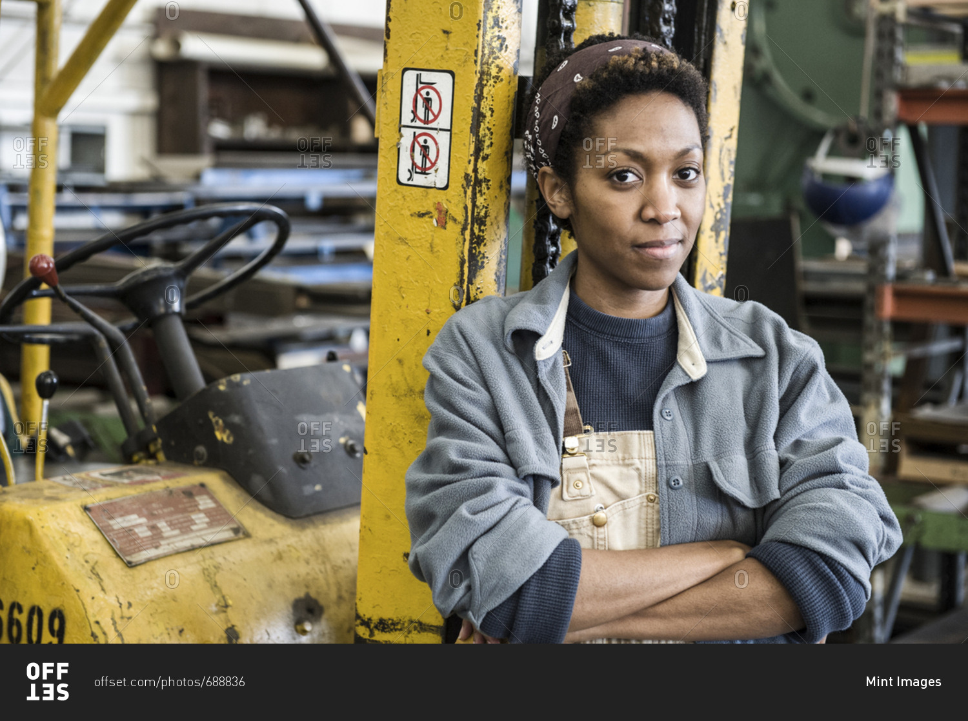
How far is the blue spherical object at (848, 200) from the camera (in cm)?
400.8
